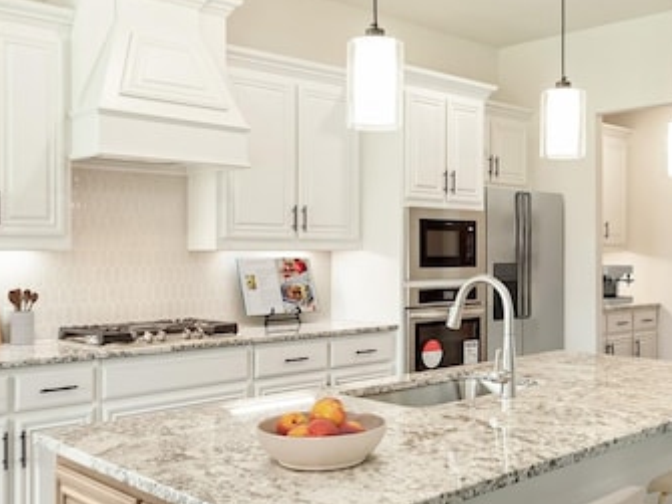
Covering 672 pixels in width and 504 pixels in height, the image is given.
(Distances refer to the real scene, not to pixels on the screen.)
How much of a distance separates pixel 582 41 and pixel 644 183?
2011 mm

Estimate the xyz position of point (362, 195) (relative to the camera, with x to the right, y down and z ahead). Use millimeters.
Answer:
(172, -352, 4974)

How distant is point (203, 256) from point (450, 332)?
1565mm

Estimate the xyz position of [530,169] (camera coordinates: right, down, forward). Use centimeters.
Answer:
(154, -65, 614)

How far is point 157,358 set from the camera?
146 inches

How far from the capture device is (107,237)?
4.21 metres

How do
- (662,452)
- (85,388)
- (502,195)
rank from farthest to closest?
1. (502,195)
2. (85,388)
3. (662,452)

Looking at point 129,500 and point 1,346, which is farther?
point 1,346

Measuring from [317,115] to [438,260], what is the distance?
1151mm

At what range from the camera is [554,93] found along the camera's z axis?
98.2 inches

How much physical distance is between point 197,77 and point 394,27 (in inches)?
83.6

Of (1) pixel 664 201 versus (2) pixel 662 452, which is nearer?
(2) pixel 662 452

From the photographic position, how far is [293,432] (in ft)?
5.42

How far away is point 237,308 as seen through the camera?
4737 millimetres

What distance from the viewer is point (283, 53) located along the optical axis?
16.3 feet

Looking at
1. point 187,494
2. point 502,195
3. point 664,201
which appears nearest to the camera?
point 187,494

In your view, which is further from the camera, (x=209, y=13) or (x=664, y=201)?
(x=664, y=201)

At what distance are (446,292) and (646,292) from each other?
10.3ft

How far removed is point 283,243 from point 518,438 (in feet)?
9.33

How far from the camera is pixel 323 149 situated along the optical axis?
476 centimetres

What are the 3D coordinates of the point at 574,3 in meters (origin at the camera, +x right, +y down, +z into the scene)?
(1.59, -1.65, 5.14)

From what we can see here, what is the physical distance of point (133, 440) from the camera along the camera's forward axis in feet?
6.27

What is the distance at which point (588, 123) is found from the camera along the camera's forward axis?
5613 mm
